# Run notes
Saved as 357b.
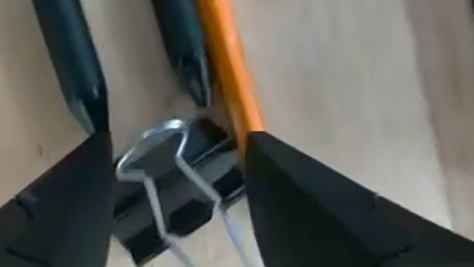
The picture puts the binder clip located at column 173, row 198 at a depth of 12.2 centimetres.
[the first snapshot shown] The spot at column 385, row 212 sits 7.8 centimetres from the camera.
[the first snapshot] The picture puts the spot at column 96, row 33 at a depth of 11.1 centimetres.
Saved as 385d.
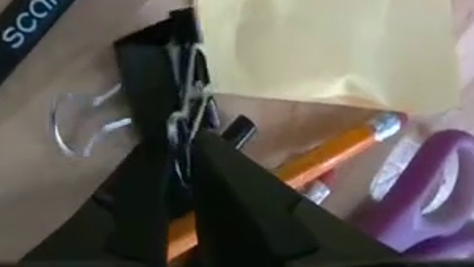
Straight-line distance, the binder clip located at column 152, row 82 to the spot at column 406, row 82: 10.0 centimetres.
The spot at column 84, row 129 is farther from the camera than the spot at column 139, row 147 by 2.4 centimetres.
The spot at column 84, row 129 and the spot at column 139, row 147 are 3.0 centimetres apart.
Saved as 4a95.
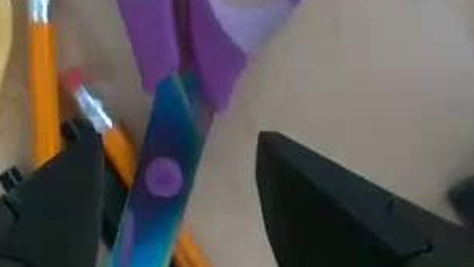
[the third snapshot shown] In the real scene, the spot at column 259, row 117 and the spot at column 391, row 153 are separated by 3.7 centimetres, point to point.
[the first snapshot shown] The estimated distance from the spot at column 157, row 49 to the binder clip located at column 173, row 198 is 3.5 centimetres.
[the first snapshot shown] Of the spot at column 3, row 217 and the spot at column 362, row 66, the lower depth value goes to the spot at column 3, row 217.
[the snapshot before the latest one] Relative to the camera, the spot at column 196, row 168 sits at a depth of 10.0 centimetres.
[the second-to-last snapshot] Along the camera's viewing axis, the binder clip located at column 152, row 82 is 11.7 centimetres out.
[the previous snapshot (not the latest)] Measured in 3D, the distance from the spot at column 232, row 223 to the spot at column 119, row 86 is 5.5 centimetres.
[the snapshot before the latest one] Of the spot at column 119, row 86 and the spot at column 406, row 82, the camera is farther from the spot at column 406, row 82.
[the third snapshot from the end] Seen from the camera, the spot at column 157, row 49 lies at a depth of 11.6 centimetres.
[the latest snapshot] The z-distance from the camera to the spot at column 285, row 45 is 14.7 centimetres.
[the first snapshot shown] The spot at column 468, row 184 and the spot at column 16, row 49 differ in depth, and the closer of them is the spot at column 16, row 49.
